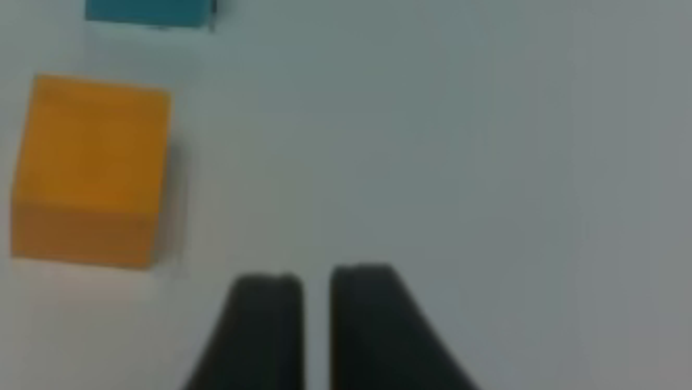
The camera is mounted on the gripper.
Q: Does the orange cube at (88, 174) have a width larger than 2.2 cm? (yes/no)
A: Yes.
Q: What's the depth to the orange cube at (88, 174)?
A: Approx. 13.7 in.
